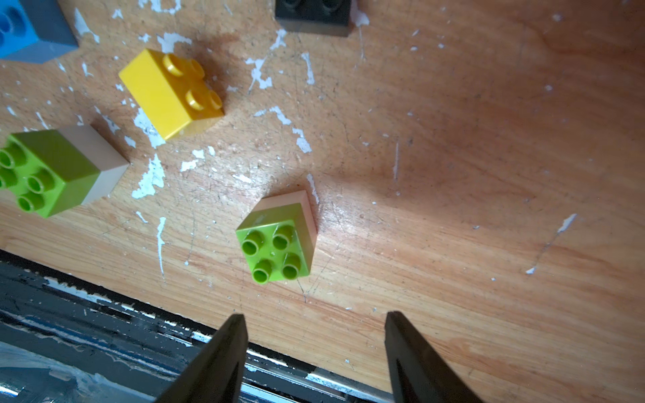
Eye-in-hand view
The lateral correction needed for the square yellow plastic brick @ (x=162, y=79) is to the left.
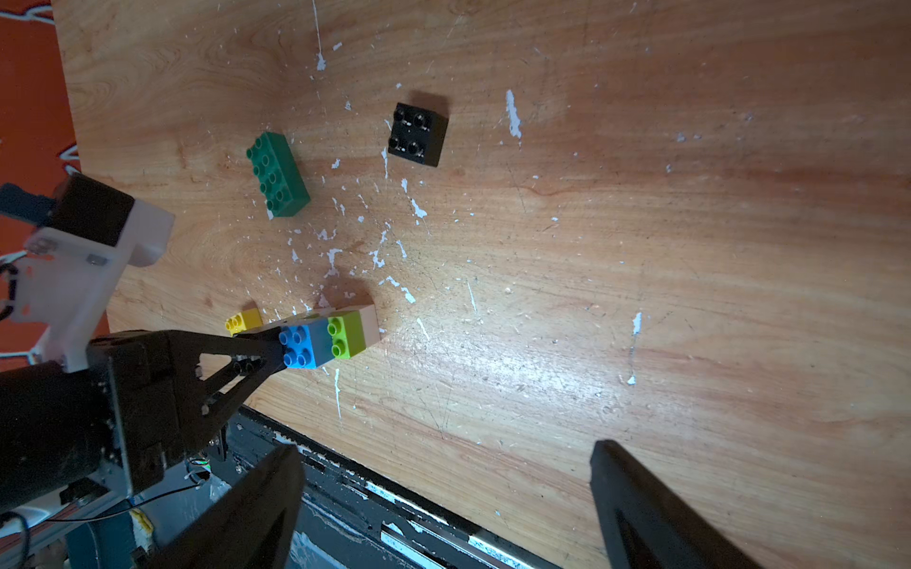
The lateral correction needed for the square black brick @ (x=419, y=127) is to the left.
